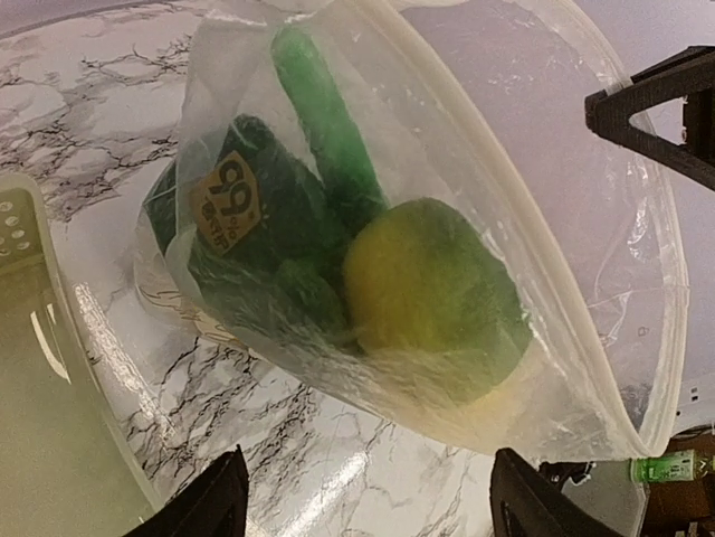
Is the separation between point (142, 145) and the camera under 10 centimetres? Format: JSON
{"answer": false}

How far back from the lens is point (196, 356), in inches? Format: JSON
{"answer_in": 9.4}

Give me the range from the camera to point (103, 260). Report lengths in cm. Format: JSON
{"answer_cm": 21.9}

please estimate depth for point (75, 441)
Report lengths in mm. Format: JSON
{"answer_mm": 173}

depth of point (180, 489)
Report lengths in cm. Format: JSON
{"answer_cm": 20.2}

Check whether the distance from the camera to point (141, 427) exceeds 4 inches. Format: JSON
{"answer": true}

